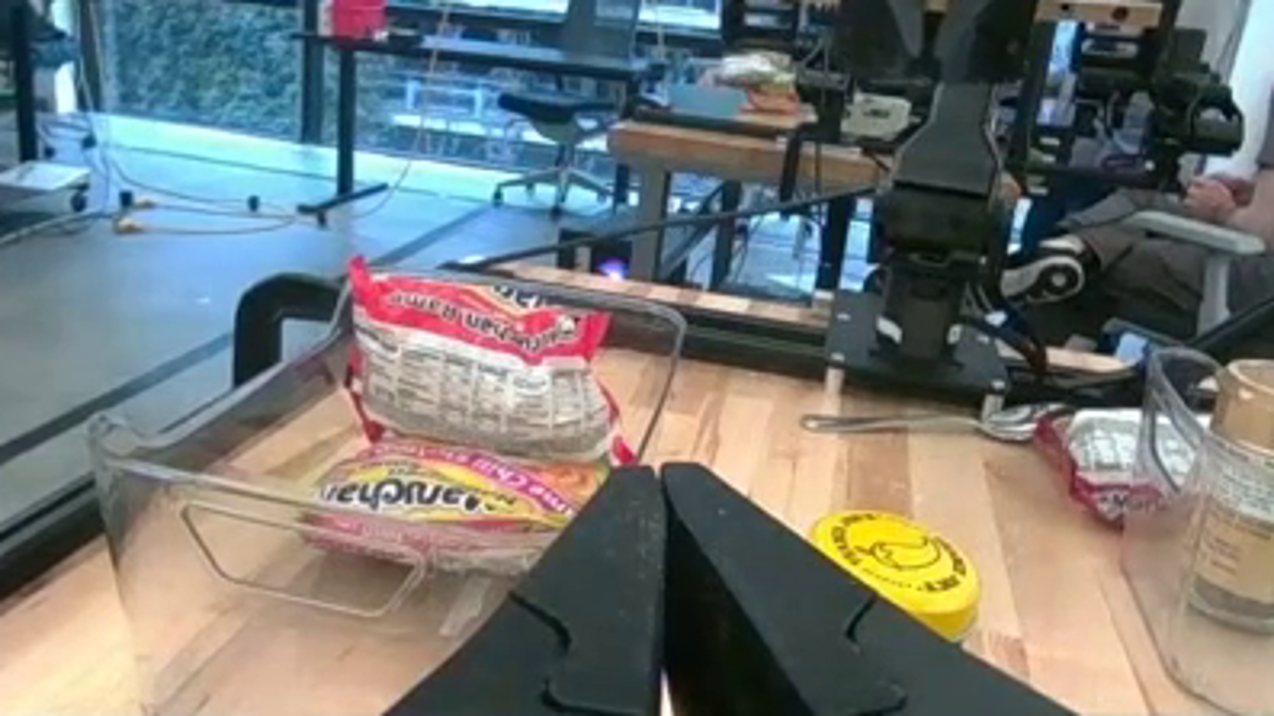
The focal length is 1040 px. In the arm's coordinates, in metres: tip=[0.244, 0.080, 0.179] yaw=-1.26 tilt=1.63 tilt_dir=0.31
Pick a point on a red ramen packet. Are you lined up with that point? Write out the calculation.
Red ramen packet: pixel (476, 399)
Spot straight below the gripper: below the picture
Gap right in the picture: about -0.045 m
Gap up in the picture: about 0.333 m
Picture right, in the arm's axes = (cos(yaw), sin(yaw)) = (cos(-1.26), sin(-1.26)) = (0.306, -0.952)
Picture up, in the arm's axes = (-sin(yaw), cos(yaw)) = (0.952, 0.306)
Move = gap right * picture right + gap up * picture up = -0.045 * (0.306, -0.952) + 0.333 * (0.952, 0.306) = (0.303, 0.145) m
Target = tip + move = (0.244, 0.080) + (0.303, 0.145) = (0.547, 0.225) m
Distance to move = sqrt(0.303^2 + 0.145^2) = 0.336 m
Lined up (within 0.02 m)? 0.336 >= 0.02, so no
